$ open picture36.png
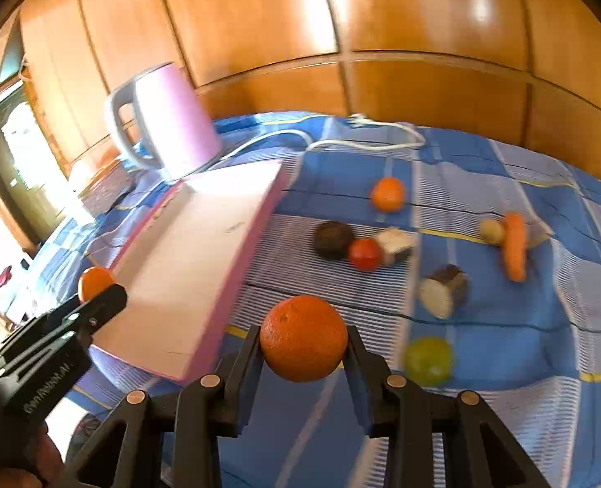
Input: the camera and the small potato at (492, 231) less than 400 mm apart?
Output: Yes.
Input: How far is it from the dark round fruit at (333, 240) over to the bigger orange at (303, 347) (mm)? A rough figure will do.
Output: 143
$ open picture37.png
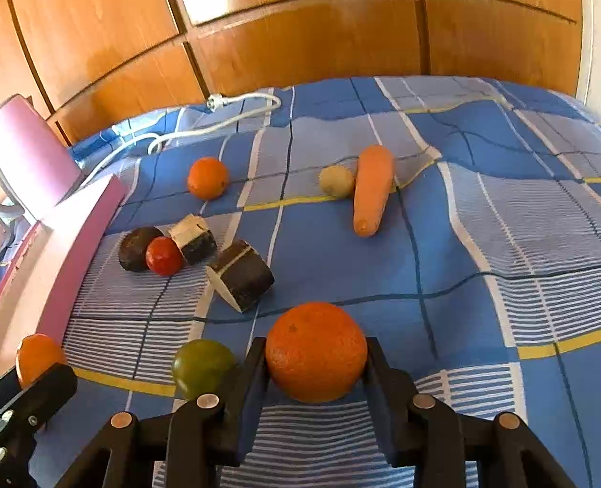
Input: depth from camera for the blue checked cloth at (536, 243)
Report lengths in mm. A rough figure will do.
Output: 149
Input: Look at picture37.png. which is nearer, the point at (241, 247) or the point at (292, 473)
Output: point at (292, 473)
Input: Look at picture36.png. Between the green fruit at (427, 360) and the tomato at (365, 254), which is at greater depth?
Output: tomato
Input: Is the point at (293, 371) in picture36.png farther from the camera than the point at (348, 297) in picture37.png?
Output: No.
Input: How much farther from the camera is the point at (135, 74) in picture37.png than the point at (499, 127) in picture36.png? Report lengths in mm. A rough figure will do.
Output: 64
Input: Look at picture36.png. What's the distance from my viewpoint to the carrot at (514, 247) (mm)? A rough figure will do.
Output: 177
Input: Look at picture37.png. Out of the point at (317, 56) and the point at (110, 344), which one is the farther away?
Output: point at (317, 56)
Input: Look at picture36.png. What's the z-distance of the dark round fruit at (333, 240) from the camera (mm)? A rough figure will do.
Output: 224
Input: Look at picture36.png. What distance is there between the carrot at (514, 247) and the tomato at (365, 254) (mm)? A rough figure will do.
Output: 152
